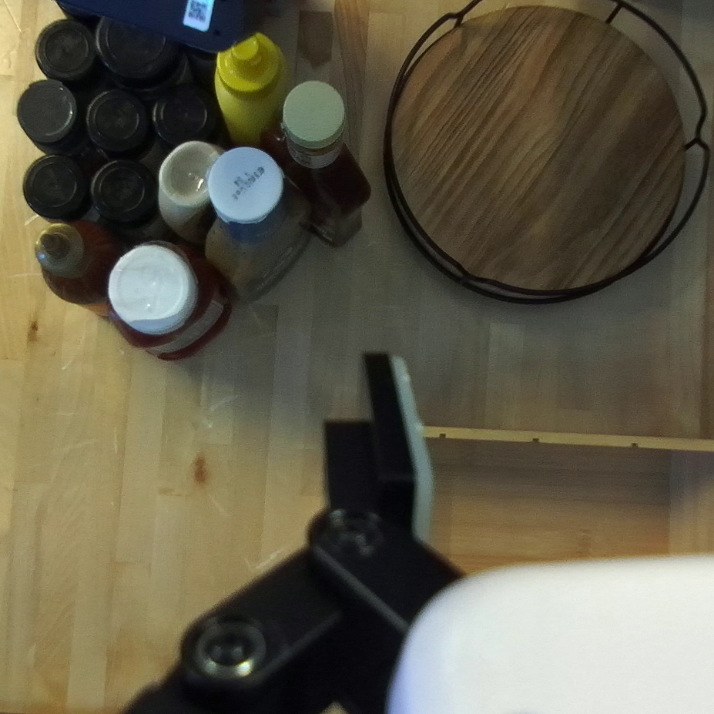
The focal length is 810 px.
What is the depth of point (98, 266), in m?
0.520
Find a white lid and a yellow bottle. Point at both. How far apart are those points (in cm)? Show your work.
White lid: at (151, 281), depth ~ 49.3 cm
Yellow bottle: at (249, 65), depth ~ 50.4 cm
Gap in the image plane ~ 14.9 cm
Depth gap = 50.4 - 49.3 = 1.1 cm
Total distance = sqrt(gap in the image plane**2 + depth gap**2) = sqrt(14.9**2 + 1.1**2) = 14.9 cm
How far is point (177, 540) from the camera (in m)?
0.634
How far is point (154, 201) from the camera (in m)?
0.546
